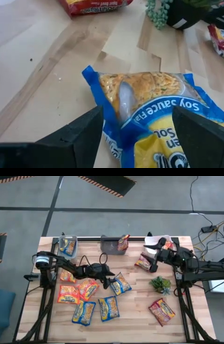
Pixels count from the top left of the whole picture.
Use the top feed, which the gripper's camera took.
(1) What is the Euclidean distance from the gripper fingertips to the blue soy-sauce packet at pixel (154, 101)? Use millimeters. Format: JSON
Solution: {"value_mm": 32}
